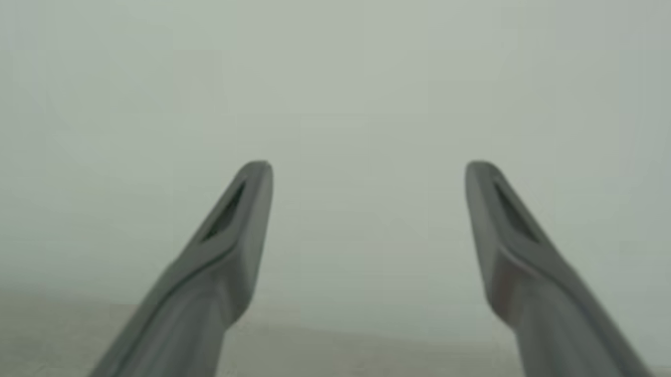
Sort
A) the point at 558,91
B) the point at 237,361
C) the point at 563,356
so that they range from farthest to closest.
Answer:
the point at 558,91 → the point at 237,361 → the point at 563,356

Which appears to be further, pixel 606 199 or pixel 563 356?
pixel 606 199

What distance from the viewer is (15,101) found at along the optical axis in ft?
2.35

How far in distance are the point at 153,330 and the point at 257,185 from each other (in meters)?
0.04

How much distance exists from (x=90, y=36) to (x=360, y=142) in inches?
15.78

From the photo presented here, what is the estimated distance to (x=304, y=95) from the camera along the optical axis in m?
0.63

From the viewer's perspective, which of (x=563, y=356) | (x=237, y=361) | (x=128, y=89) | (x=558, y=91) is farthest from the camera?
(x=128, y=89)

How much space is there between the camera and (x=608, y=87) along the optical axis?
560mm

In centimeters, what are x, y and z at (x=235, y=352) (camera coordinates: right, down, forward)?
(-9.2, 15.1, 47.1)

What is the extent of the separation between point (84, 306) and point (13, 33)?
418 mm

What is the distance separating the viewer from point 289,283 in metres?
0.70

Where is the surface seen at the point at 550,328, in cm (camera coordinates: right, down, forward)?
(3.2, 2.1, 7.2)

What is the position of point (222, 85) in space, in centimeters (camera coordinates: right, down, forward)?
(-15.0, -13.9, 64.9)

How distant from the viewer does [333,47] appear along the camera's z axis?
610mm

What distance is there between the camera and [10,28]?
691 millimetres

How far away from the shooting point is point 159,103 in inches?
26.50

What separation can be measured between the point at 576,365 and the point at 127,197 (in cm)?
72.6

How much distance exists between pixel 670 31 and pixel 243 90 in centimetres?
52.8

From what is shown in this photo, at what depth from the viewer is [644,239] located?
0.59 metres

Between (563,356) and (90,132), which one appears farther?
(90,132)

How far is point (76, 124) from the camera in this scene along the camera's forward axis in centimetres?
70.5

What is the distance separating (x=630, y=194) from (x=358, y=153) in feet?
1.12

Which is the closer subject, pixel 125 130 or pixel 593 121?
pixel 593 121
